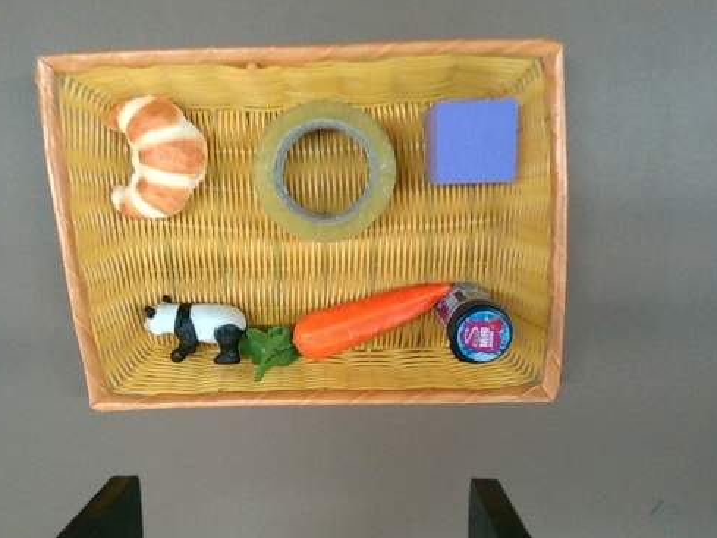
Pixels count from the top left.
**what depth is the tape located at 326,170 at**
500 millimeters.

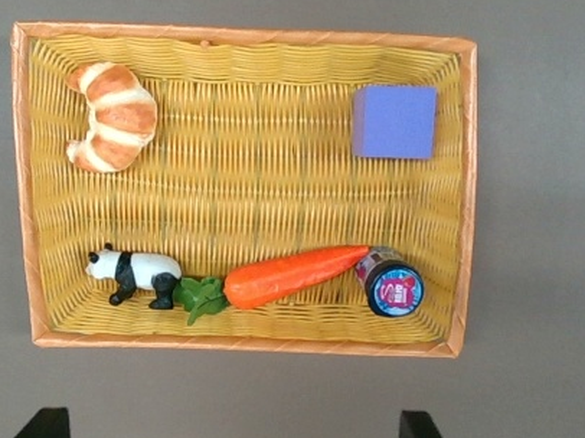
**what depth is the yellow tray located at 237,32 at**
470 millimeters.

